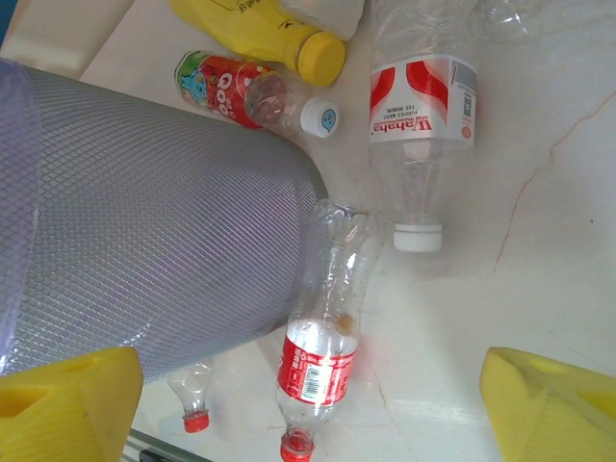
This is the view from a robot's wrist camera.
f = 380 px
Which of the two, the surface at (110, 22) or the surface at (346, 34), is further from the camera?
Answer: The surface at (110, 22).
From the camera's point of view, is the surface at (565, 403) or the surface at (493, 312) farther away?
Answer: The surface at (493, 312).
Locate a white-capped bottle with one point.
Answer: (423, 107)
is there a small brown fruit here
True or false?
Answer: False.
